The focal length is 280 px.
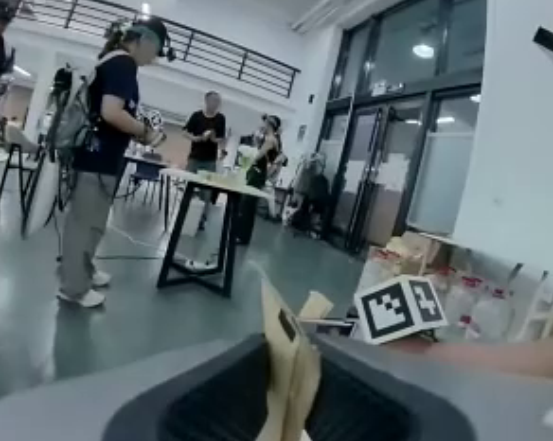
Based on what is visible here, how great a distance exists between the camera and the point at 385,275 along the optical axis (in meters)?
2.295

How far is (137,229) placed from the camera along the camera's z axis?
284.2 cm

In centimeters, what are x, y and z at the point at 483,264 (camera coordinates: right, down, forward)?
(171.6, 38.7, 206.1)

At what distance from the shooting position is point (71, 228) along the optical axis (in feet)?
4.008

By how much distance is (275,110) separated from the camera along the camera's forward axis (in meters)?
6.340

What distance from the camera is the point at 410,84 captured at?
3.679m

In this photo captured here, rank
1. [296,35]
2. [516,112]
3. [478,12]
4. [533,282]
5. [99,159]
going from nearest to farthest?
[99,159], [533,282], [516,112], [478,12], [296,35]

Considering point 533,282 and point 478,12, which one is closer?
point 533,282

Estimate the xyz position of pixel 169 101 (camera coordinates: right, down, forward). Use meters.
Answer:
(-2.319, -2.548, 5.629)

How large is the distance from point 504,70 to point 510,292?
85.81 inches

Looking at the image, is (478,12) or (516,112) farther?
(478,12)

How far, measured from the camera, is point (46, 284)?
136.7cm

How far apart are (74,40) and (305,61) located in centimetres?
512.3

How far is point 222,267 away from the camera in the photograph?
2.324 m

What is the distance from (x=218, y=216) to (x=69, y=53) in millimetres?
4524

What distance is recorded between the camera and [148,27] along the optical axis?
3.976 feet

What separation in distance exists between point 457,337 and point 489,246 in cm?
96.0

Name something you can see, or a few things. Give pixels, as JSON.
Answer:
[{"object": "thin tan pack", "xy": [288, 409]}]
